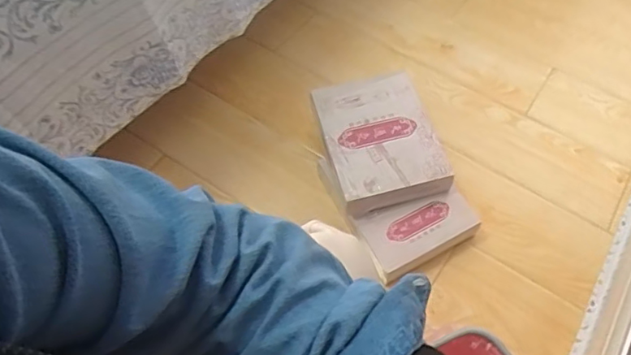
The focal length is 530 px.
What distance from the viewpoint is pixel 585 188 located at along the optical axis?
105.3cm

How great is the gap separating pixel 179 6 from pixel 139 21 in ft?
0.310

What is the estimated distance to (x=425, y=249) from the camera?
94.8cm

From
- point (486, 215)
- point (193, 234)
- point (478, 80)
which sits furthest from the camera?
point (478, 80)

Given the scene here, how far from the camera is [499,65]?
48.45 inches

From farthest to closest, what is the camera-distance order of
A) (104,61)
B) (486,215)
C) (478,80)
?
(478,80) > (486,215) > (104,61)

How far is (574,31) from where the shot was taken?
1.306m

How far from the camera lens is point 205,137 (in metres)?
1.177

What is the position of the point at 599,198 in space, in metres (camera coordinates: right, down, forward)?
(0.580, 0.045, 1.037)

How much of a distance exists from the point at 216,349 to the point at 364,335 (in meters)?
0.104

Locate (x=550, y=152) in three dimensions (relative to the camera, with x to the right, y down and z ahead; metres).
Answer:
(0.507, -0.053, 1.104)

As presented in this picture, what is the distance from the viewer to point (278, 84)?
1.226 m

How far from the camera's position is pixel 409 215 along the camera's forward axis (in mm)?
966

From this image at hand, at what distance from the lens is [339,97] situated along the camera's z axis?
104.0 cm

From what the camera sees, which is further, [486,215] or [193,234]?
[486,215]

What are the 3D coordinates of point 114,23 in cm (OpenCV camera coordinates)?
(-28.0, -21.7, 77.8)

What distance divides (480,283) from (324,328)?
0.684 metres

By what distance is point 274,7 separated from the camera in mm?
1289

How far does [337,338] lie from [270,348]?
0.148ft

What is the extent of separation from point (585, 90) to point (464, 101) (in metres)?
0.294

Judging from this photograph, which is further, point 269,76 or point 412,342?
point 269,76

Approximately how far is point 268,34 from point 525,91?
0.621 meters

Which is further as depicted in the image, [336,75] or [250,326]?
[336,75]
